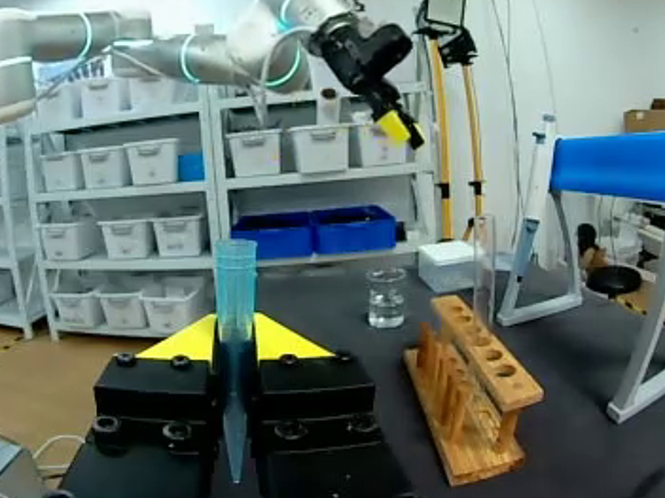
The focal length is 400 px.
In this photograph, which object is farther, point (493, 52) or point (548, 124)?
point (493, 52)

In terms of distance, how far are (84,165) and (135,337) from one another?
3.628 ft

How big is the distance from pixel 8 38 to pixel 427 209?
243.2cm

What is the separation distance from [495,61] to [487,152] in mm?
657

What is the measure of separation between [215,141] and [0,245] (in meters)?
2.13

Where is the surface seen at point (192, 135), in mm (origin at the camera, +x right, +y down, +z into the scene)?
(-872, -709, 2324)

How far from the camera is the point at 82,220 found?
80.12 inches

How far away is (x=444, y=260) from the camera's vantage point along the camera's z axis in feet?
2.43

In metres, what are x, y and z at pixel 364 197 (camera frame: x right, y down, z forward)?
(0.214, -0.329, 2.617)

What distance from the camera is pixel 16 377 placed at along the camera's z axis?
1567mm

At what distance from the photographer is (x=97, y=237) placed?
7.239 feet

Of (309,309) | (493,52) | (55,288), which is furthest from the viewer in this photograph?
(493,52)

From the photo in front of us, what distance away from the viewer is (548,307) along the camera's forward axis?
579 millimetres

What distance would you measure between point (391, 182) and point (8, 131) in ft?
8.45

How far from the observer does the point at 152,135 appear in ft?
7.54

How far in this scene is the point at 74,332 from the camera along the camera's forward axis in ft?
7.29

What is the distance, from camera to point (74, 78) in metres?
2.19

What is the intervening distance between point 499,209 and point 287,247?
5.250 ft

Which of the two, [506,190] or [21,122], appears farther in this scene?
[506,190]

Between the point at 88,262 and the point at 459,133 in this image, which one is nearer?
the point at 88,262

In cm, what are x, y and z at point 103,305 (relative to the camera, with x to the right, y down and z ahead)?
(-130.1, 38.1, 204.7)

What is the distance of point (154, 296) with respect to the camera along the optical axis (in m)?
2.12

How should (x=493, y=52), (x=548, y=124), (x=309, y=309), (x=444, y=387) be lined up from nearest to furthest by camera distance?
(x=444, y=387) → (x=548, y=124) → (x=309, y=309) → (x=493, y=52)
